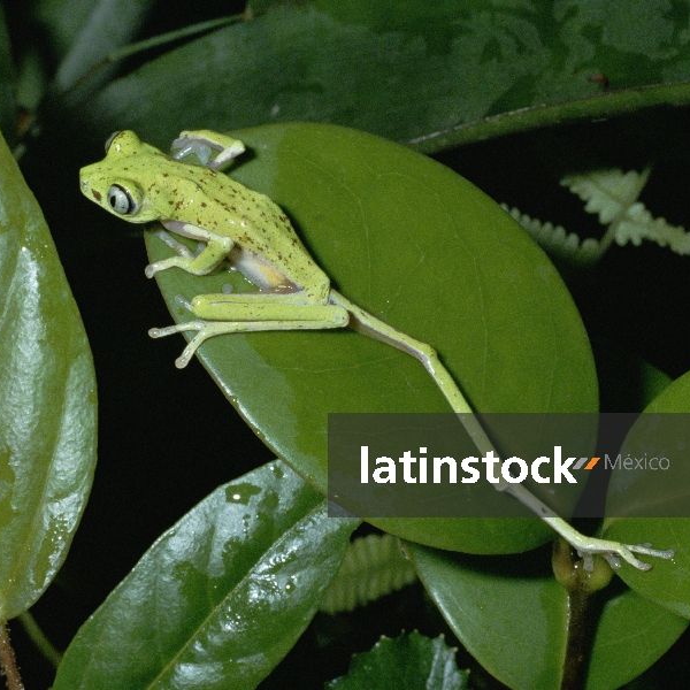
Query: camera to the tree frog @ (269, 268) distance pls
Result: 15.7 centimeters.
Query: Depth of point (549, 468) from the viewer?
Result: 13.6 centimeters.
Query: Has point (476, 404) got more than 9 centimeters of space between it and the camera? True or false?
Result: True.
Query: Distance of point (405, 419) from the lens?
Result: 13.1 centimeters.
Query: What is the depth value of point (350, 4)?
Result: 17.6 centimeters.
